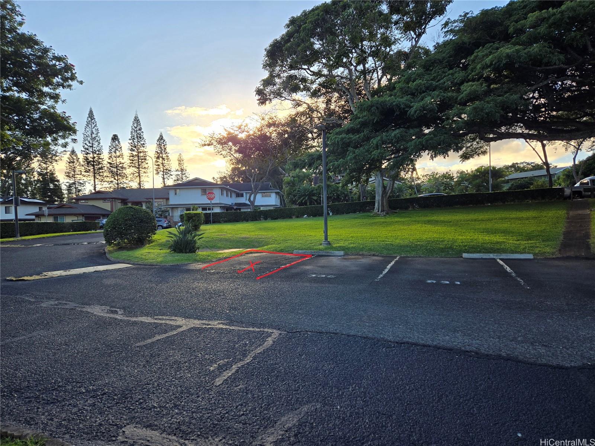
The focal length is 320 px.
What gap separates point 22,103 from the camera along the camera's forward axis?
61.5 ft

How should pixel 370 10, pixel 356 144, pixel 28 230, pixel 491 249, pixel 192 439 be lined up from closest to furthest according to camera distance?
1. pixel 192 439
2. pixel 491 249
3. pixel 356 144
4. pixel 370 10
5. pixel 28 230

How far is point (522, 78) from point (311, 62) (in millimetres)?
14407

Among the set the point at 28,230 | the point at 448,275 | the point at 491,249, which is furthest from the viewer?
the point at 28,230

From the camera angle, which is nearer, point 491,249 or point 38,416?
point 38,416

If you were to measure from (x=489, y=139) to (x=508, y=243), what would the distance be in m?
7.38

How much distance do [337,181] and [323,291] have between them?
4286 centimetres

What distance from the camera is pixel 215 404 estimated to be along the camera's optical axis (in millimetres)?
2654

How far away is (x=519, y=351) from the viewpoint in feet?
11.5

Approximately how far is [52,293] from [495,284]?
370 inches

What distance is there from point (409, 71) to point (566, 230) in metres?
10.1

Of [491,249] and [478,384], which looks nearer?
[478,384]

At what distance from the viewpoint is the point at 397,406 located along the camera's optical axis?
257cm

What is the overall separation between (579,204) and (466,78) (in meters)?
18.0

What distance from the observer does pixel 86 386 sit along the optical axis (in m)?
2.99

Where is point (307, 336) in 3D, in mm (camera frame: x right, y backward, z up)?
(127, -4094, -1461)

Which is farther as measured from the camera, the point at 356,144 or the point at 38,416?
the point at 356,144

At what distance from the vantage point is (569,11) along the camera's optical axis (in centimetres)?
1061

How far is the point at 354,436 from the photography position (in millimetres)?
2244

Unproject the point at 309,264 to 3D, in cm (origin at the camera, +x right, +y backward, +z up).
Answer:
(37, -992, -129)

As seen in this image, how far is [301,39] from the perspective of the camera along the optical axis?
73.7 ft

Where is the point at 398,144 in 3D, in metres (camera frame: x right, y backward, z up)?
(4.34, -13.70, 3.41)

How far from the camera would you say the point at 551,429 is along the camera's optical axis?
7.36ft
